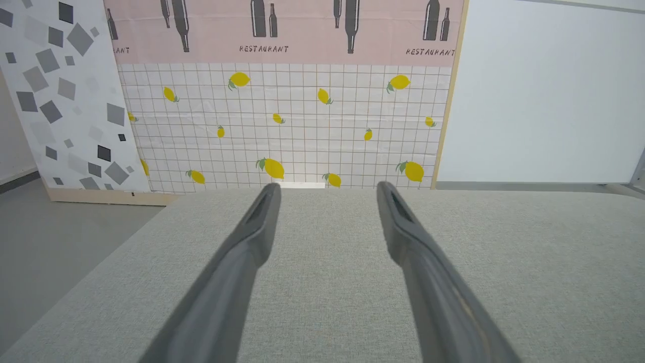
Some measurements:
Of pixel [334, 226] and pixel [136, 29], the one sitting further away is pixel [136, 29].
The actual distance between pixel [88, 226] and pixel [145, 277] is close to one thousand sixty-two millimetres.
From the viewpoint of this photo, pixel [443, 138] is nine hundred seventy millimetres away.
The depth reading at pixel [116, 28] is eight hundred thirty-four millimetres.
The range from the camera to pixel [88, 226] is one thousand nineteen millimetres.
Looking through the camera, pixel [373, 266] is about three hundred five millimetres away.
